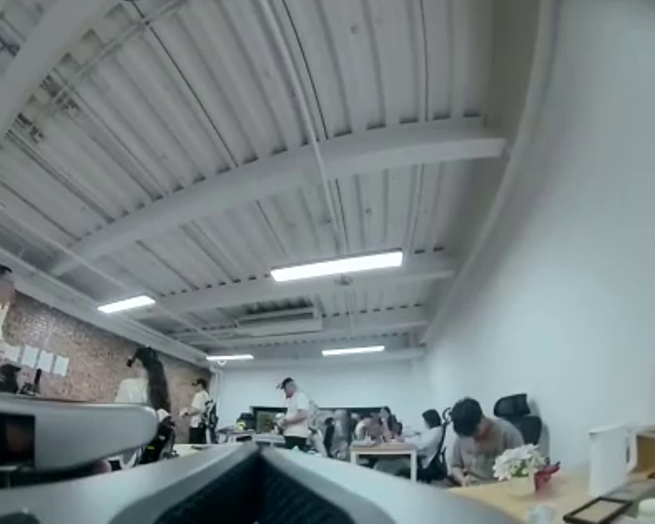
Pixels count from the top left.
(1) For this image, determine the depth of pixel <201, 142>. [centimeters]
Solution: 187.1cm.
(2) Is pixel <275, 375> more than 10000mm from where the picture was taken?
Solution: Nope.
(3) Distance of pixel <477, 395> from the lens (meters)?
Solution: 2.699m.
